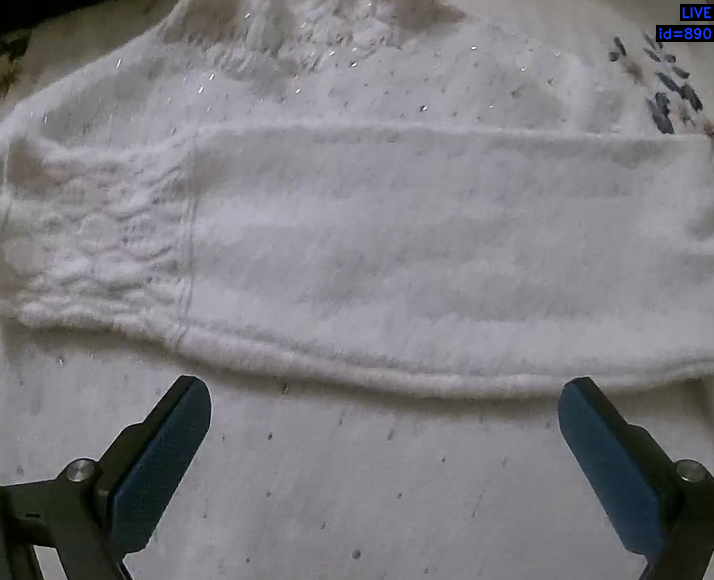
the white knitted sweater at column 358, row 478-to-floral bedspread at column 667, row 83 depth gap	3.6 inches
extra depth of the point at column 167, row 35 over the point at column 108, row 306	1.4 inches
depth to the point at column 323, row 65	10.0 inches
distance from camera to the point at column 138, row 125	9.1 inches
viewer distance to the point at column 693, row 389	8.9 inches
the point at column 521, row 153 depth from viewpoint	9.5 inches
